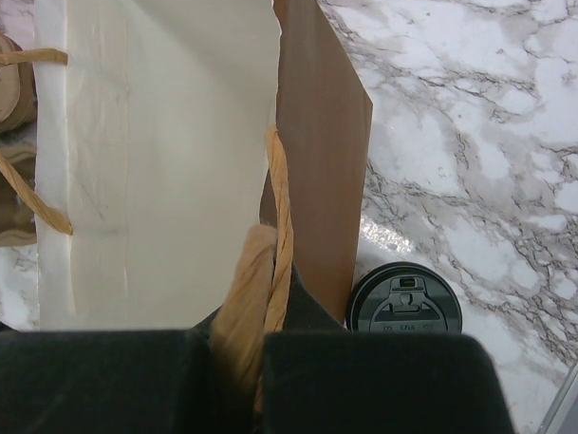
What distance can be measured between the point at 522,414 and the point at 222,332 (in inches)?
17.69

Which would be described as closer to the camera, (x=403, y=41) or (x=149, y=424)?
(x=149, y=424)

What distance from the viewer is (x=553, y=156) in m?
0.397

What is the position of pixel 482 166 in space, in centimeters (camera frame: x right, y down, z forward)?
(21.1, -5.5, 40.2)

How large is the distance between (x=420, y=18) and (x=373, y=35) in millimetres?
56

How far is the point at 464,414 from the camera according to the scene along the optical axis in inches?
1.15

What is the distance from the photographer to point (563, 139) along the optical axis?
1.303ft

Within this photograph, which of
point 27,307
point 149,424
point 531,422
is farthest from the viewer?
point 27,307

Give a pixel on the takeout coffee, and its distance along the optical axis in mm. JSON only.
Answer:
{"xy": [404, 305], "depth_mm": 286}

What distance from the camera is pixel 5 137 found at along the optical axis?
43.6cm

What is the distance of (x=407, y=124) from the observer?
40.9cm

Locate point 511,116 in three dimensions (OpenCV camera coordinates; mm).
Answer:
(244, -110, 402)

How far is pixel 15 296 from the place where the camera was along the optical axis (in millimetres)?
429

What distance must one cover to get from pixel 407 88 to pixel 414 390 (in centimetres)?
42.8

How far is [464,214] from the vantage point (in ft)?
1.316

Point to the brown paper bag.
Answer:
(157, 127)

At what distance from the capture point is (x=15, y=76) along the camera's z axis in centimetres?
37.6
